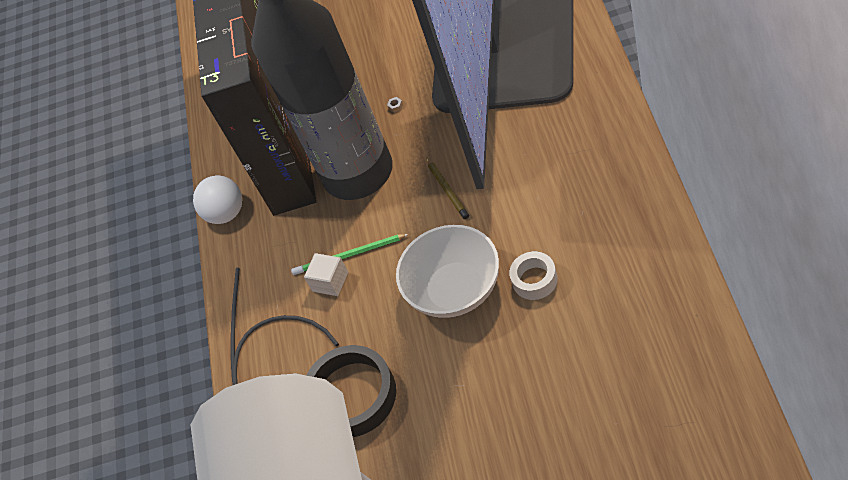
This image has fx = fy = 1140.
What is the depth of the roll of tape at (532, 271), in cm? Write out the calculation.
Physical span: about 5.1 cm
Edges: (527, 253), (540, 298)
Span in the image = sqrt((540 - 527)^2 + (298 - 253)^2) = 47 px
Depth = focal length * physical span / span in the image = 1140 * 5.1 / 47 = 123.7 cm
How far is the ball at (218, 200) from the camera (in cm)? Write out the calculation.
Physical span: about 5.5 cm
Edges: (193, 200), (241, 200)
Span in the image = 241 - 193 = 48 px
Depth = focal length * physical span / span in the image = 1140 * 5.5 / 48 = 130.6 cm
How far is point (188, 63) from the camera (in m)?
1.532
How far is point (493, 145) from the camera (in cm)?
132.6
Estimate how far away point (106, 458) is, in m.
2.159
